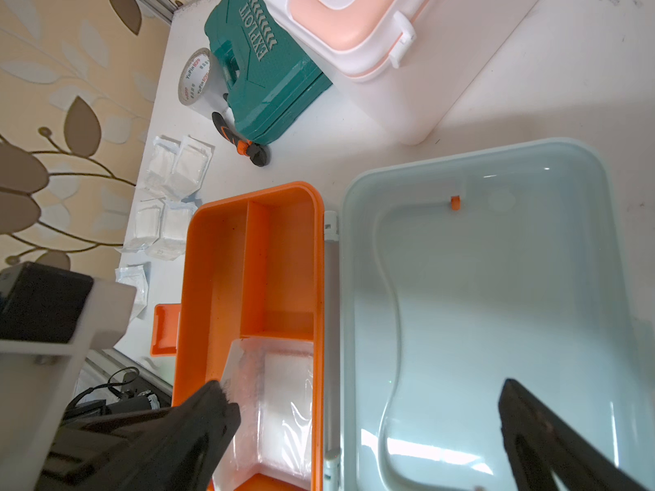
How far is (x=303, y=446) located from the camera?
206 millimetres

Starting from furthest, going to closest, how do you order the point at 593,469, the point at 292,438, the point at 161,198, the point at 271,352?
the point at 161,198, the point at 271,352, the point at 292,438, the point at 593,469

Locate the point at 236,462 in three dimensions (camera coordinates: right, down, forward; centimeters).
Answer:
(-6.6, 15.0, 21.6)

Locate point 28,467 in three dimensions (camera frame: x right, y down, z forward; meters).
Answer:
(-0.101, 0.071, 0.107)

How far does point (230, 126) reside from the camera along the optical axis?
489mm

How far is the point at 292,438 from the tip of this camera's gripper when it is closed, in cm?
14.9

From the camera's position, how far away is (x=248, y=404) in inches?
8.93

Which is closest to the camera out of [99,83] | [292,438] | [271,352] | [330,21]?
[330,21]

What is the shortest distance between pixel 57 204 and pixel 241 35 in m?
0.520

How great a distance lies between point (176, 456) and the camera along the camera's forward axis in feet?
0.261

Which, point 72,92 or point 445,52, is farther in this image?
point 72,92

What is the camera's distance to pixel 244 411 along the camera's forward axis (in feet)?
0.736

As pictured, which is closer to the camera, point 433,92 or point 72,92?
point 433,92

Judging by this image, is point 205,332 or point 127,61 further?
point 127,61

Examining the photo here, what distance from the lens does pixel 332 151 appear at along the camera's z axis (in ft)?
1.176

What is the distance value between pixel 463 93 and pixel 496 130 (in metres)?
0.055

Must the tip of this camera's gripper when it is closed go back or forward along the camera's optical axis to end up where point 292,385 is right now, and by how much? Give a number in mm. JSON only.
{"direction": "forward", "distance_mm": 123}

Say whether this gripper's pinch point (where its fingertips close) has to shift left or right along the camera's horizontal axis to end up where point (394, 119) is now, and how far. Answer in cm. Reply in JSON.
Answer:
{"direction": "right", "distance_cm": 5.2}

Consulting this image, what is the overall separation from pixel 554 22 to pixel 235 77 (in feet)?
1.381

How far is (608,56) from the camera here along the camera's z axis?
21.1cm

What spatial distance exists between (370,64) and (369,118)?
0.153m

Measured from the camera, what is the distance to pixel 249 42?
399 millimetres

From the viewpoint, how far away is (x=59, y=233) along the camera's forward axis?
0.635 metres

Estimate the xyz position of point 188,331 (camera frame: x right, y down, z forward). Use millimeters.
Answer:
(-129, 76, 278)

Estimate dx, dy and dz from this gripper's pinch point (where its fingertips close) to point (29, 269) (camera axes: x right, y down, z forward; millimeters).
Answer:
(-110, -42, 9)

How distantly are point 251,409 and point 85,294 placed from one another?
15.7cm

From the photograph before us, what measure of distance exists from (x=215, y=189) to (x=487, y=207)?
0.414 m
